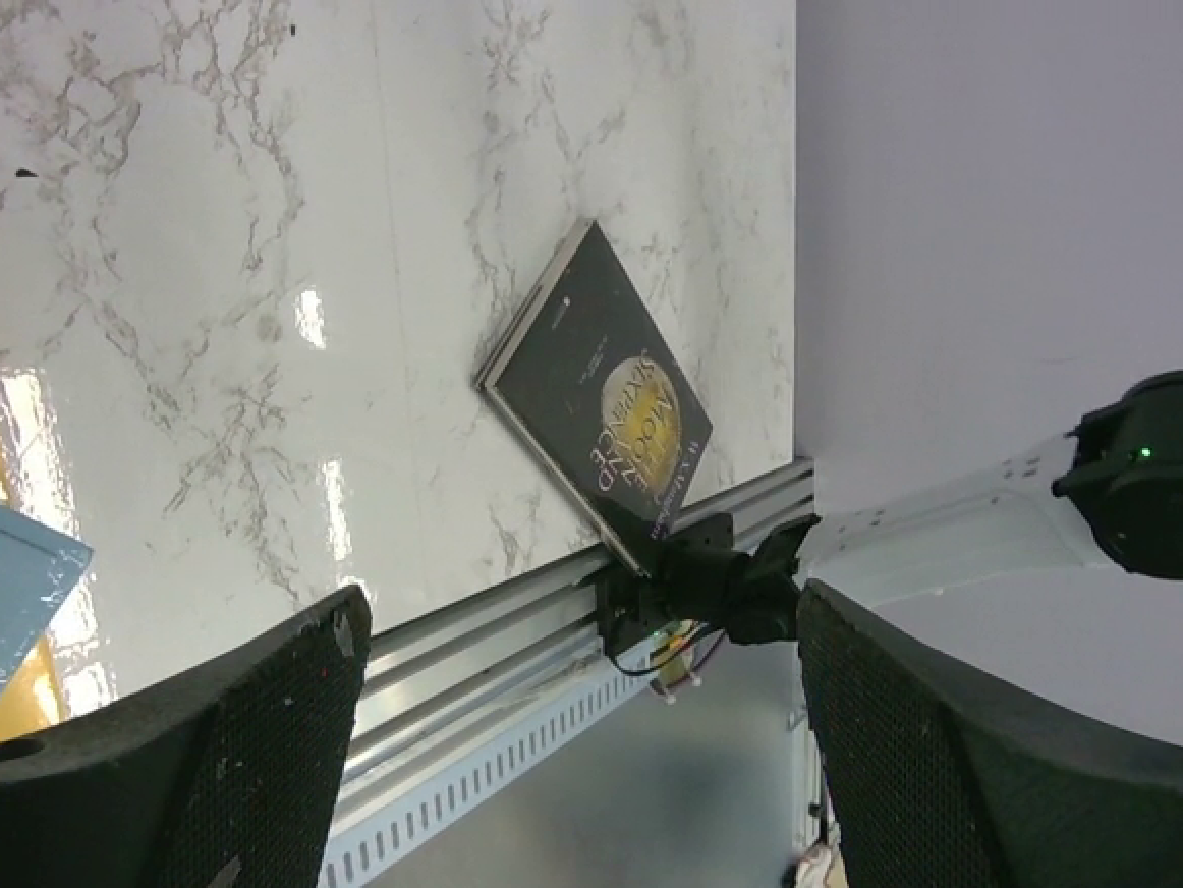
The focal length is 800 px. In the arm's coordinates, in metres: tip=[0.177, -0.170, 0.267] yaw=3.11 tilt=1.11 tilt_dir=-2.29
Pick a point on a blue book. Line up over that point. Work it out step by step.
Blue book: pixel (3, 571)
Spot straight below the gripper: (62, 494)
Error right in the image ~ -0.033 m
Error up in the image ~ -0.019 m
Image right, in the arm's axes = (cos(yaw), sin(yaw)) = (cos(3.11), sin(3.11)) = (-1.000, 0.032)
Image up, in the arm's axes = (-sin(yaw), cos(yaw)) = (-0.032, -1.000)
Move = error right * image right + error up * image up = -0.033 * (-1.000, 0.032) + (-0.019) * (-0.032, -1.000) = (0.034, 0.018) m
Target = tip + move = (0.177, -0.170) + (0.034, 0.018) = (0.211, -0.152) m
Length of the move = sqrt(0.034**2 + 0.018**2) = 0.038 m
Lined up already (within 0.02 m)? 0.038 >= 0.02, so no
